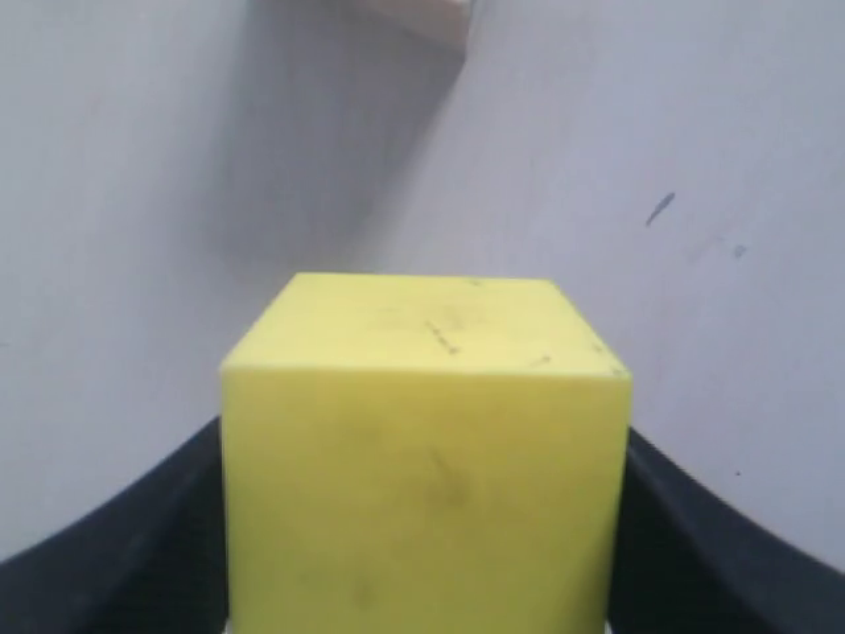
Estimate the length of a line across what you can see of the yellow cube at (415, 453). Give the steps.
Actual size ≈ 5.4 cm
Endpoints: (223, 453), (623, 453)
Apparent size = 623 - 223 = 400 px
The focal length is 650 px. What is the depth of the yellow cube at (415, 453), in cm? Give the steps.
Distance = focal length · actual size / apparent size = 650 · 5.4 / 400 = 8.8 cm
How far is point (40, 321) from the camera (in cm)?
26.1
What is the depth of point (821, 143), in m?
0.222
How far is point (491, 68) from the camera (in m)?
0.225
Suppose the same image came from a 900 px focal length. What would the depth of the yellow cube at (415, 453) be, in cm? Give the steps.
Distance = focal length · actual size / apparent size = 900 · 5.4 / 400 = 12.2 cm
